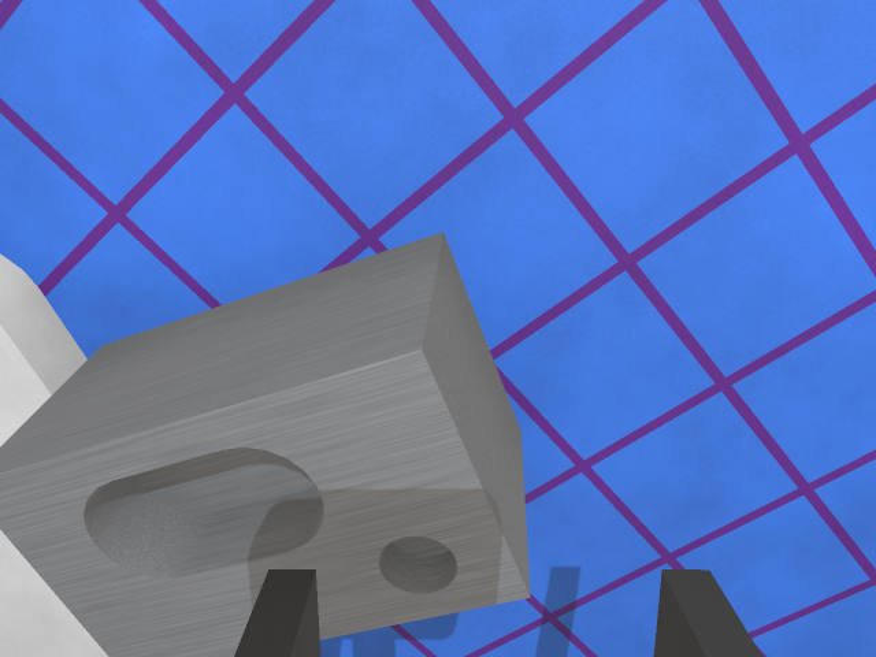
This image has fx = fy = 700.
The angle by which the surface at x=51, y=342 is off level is 90 degrees.
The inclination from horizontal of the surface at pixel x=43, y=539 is 0 degrees.
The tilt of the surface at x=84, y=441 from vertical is 0 degrees.
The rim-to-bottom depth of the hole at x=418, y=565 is 0.5 inches.
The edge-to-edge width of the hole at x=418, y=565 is 0.8 inches.
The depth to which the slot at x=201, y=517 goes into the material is 1.0 inches.
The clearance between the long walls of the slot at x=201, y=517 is 1.4 inches.
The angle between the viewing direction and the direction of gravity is 28 degrees.
